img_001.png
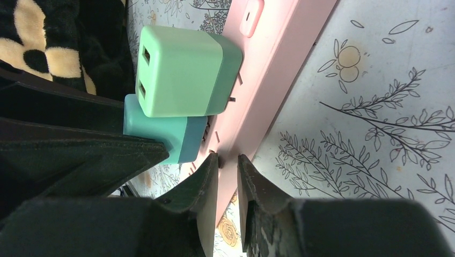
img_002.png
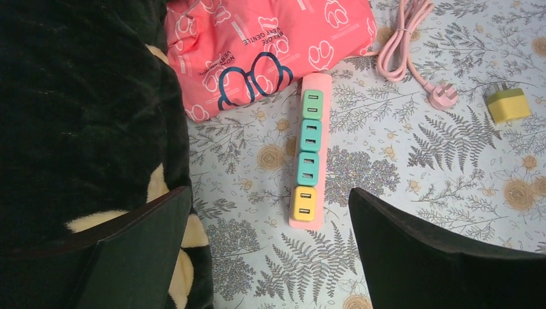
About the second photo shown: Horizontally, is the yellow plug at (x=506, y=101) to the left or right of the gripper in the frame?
right

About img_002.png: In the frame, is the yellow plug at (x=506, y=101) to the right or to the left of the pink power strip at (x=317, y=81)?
right

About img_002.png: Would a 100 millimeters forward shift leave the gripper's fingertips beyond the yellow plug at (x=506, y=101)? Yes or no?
no

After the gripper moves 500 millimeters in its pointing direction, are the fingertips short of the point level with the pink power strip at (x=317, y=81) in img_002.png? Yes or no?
no

